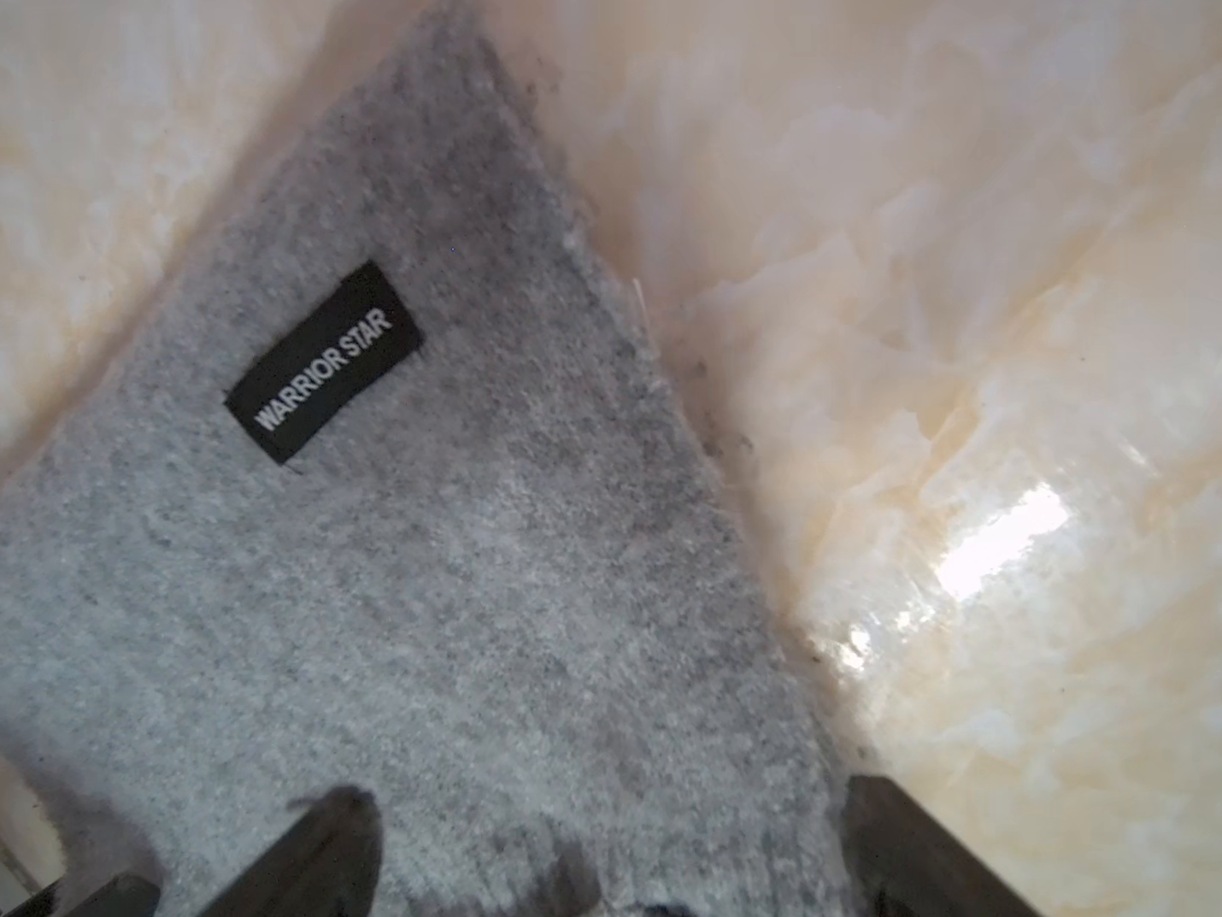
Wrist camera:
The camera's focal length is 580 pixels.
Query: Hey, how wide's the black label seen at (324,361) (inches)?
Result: 0.9 in
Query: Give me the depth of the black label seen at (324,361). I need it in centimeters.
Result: 14.4 cm
